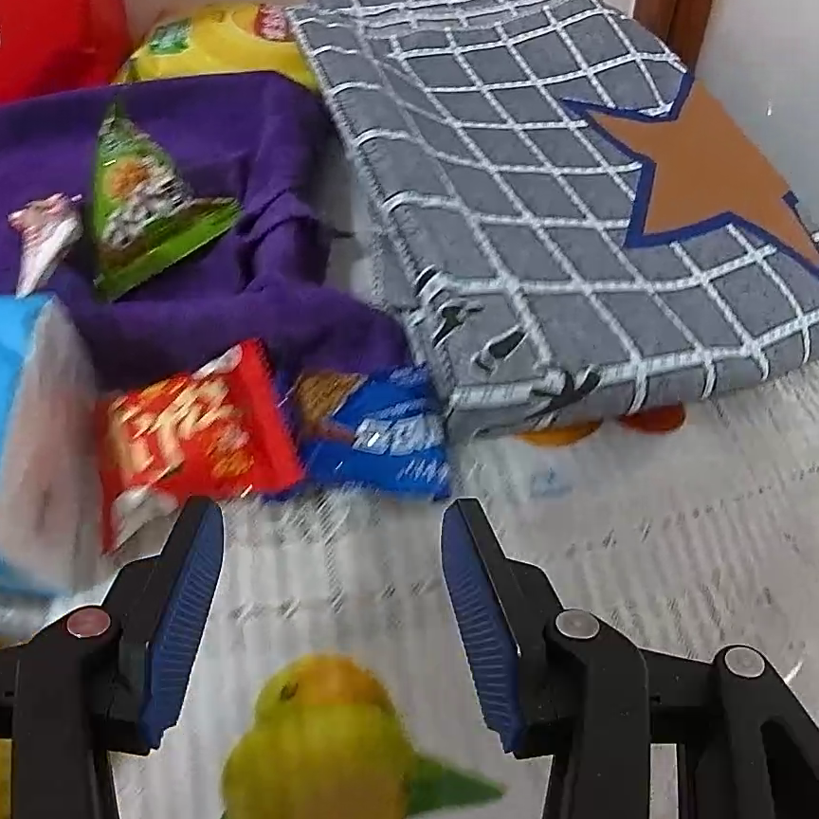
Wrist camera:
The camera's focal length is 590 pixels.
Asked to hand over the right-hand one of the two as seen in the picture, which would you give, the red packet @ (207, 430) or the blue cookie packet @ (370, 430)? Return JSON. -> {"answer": "the blue cookie packet"}
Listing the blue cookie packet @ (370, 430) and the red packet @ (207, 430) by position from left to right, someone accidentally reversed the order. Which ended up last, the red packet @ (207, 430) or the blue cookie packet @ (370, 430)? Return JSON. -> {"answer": "the red packet"}
